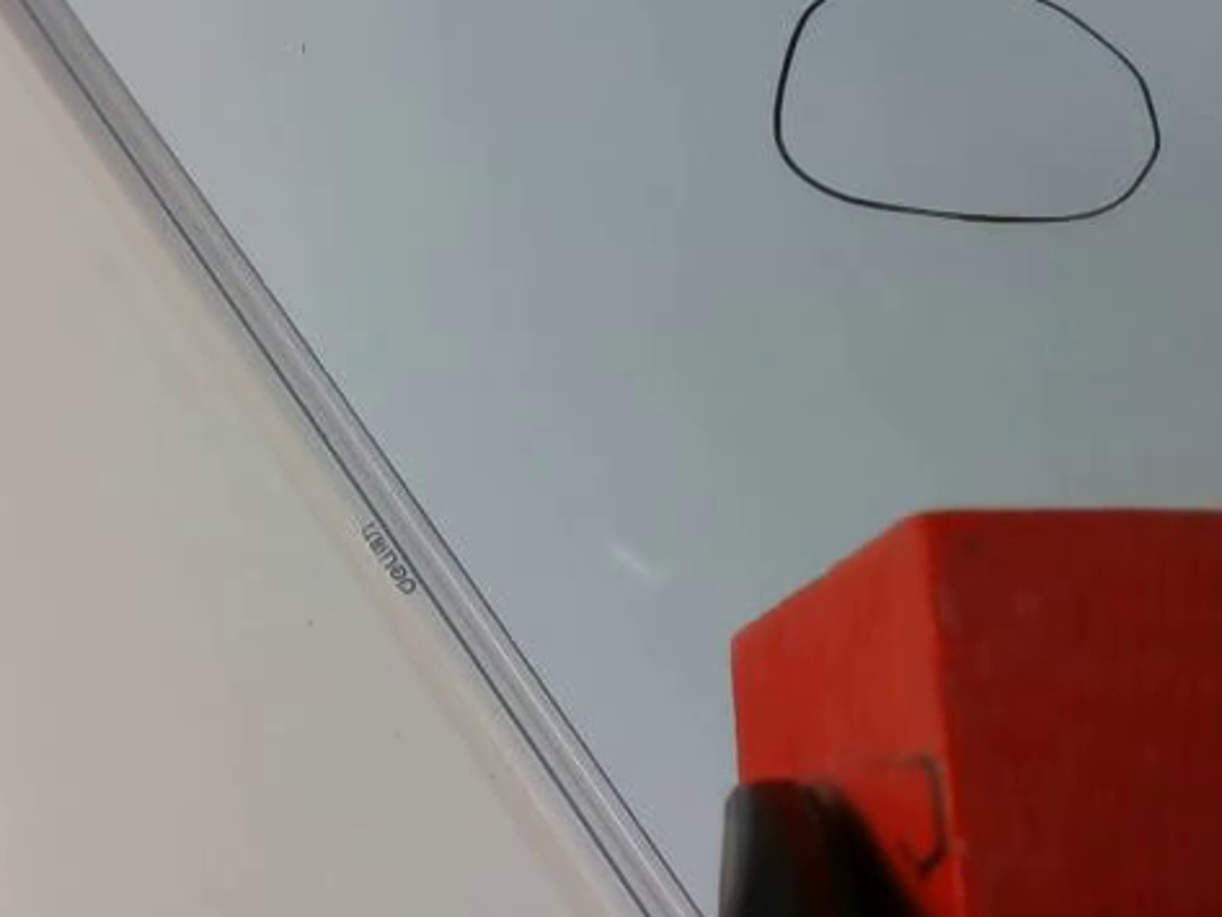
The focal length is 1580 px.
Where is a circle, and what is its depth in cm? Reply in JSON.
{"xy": [964, 81], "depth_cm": 45.5}
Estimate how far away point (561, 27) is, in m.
0.46
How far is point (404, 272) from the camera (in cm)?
42.9
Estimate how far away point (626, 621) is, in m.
0.39
